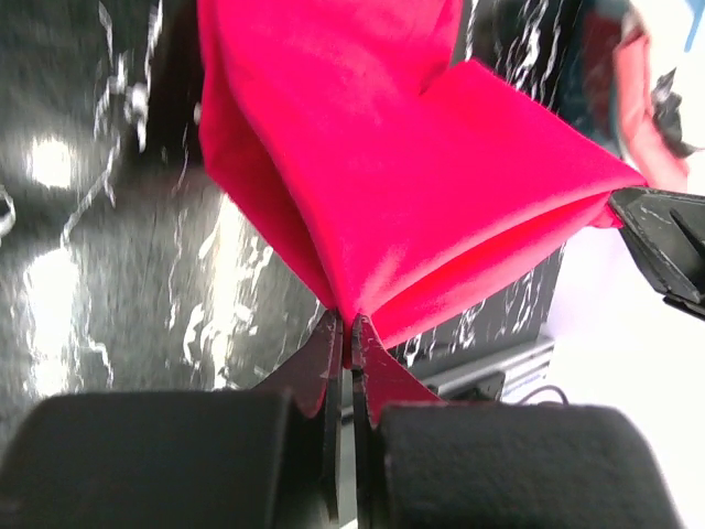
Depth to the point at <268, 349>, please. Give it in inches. 12.1
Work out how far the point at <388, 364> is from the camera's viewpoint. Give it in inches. 3.8
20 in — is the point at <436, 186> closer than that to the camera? Yes.
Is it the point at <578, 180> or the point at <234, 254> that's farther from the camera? point at <234, 254>
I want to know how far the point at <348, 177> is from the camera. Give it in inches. 7.2
